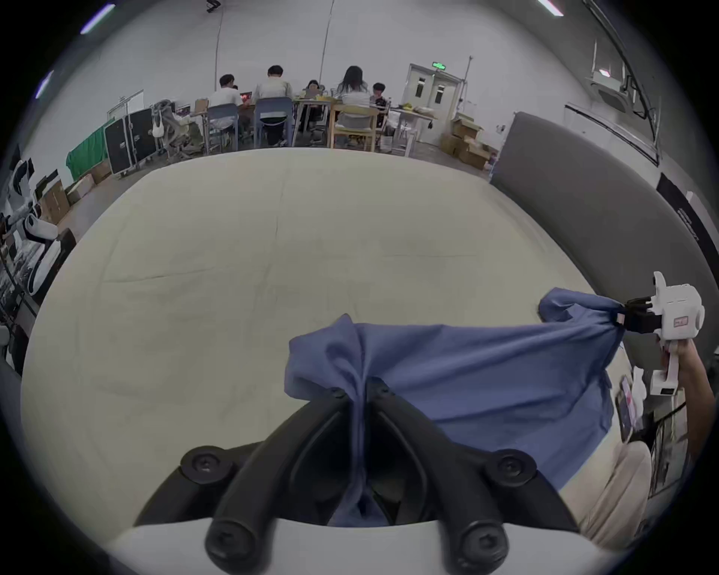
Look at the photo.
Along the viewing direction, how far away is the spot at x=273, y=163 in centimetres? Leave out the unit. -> 67.9
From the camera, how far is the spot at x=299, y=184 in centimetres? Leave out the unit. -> 55.2
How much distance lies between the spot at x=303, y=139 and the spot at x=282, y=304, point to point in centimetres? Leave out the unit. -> 384.1
